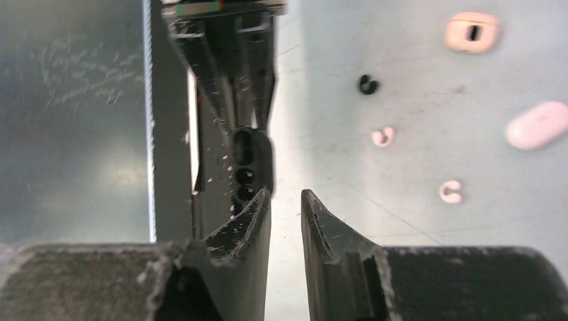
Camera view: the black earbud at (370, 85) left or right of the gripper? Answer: Right.
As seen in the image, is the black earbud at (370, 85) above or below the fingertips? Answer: Above.
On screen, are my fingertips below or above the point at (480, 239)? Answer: Above.
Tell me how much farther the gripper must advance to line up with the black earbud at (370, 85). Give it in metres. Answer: Approximately 0.23 metres.
